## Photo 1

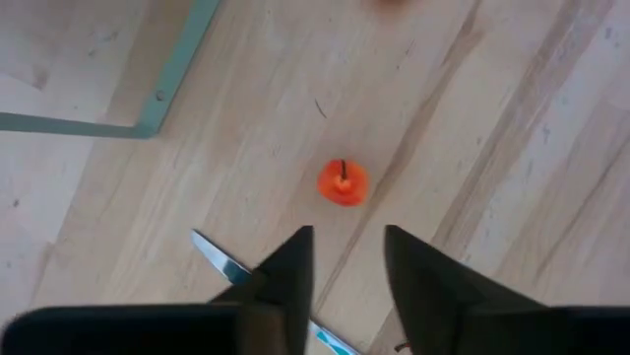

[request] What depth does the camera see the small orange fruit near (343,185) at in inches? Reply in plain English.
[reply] Measured from the camera, the small orange fruit near (343,185) is 7.3 inches away.
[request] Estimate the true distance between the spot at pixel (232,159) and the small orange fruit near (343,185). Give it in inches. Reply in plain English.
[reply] The real-world distance between the spot at pixel (232,159) and the small orange fruit near (343,185) is approximately 3.2 inches.
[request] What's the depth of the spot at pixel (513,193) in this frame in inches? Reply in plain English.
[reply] Relative to the camera, the spot at pixel (513,193) sits at a depth of 8.0 inches.
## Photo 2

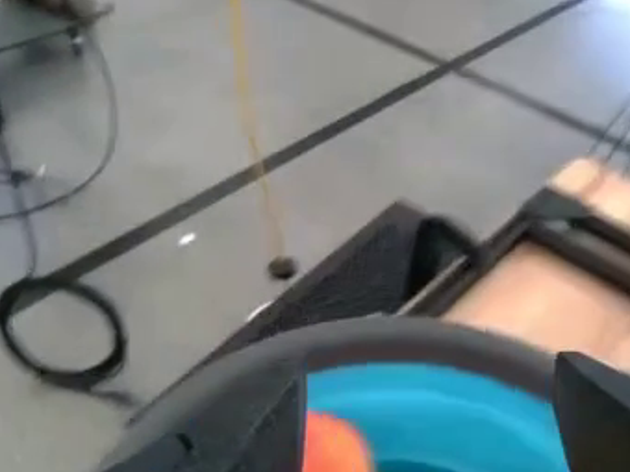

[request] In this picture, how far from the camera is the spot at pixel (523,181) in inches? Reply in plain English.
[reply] The spot at pixel (523,181) lies at roughly 82.4 inches from the camera.
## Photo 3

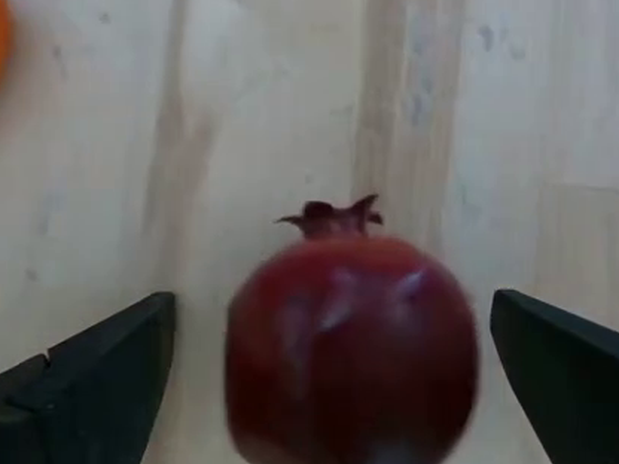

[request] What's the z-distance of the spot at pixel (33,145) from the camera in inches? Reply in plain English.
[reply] The z-distance from the camera to the spot at pixel (33,145) is 4.2 inches.
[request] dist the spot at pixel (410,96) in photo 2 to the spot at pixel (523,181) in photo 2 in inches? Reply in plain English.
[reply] Between the spot at pixel (410,96) in photo 2 and the spot at pixel (523,181) in photo 2, the distance is 25.7 inches.
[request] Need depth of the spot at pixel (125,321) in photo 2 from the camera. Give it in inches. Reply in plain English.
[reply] The range from the camera to the spot at pixel (125,321) in photo 2 is 64.6 inches.
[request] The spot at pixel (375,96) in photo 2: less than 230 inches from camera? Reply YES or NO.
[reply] YES
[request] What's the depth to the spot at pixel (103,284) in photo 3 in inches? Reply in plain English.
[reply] From where the picture was taken, the spot at pixel (103,284) in photo 3 is about 4.2 inches away.
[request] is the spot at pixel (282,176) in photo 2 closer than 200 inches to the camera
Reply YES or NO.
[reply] YES
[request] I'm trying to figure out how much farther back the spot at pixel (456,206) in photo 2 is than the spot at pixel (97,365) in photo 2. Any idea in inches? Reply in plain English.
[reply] The extra depth of the spot at pixel (456,206) in photo 2 over the spot at pixel (97,365) in photo 2 is 18.7 inches.
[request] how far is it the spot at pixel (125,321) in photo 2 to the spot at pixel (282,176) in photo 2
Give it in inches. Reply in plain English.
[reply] As the crow flies, the spot at pixel (125,321) in photo 2 to the spot at pixel (282,176) in photo 2 is 29.3 inches.
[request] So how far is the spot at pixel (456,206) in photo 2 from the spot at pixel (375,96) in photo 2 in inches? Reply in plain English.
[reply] Measured point to point, the spot at pixel (456,206) in photo 2 and the spot at pixel (375,96) in photo 2 are 28.4 inches apart.
